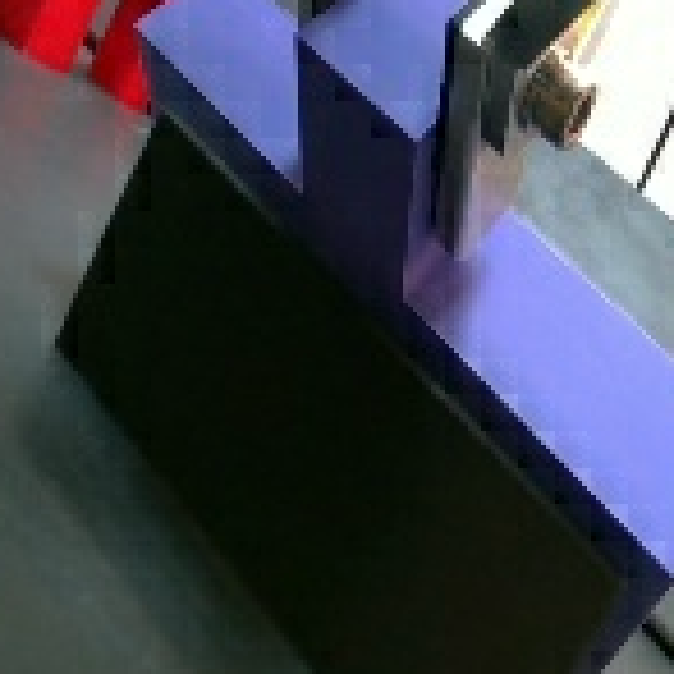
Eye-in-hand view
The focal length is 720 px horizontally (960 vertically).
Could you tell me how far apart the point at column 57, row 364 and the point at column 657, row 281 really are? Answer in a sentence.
The Euclidean distance from the point at column 57, row 364 to the point at column 657, row 281 measures 36.9 cm.
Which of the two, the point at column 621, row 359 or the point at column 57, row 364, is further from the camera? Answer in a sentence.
Between the point at column 621, row 359 and the point at column 57, row 364, the greater distance from the camera belongs to the point at column 57, row 364.
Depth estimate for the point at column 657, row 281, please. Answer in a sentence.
The distance between the lens and the point at column 657, row 281 is 42.7 cm.
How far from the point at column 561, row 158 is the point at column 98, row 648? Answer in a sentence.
distance from the point at column 98, row 648 to the point at column 561, row 158 is roughly 41.3 cm
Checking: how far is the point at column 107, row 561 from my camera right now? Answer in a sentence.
Looking through the camera, the point at column 107, row 561 is about 12.7 cm away.
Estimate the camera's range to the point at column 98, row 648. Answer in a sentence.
The image puts the point at column 98, row 648 at a depth of 11.2 cm.
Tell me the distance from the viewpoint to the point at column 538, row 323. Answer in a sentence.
The distance from the camera to the point at column 538, row 323 is 14.5 cm.
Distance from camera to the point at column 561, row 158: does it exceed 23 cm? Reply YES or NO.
YES
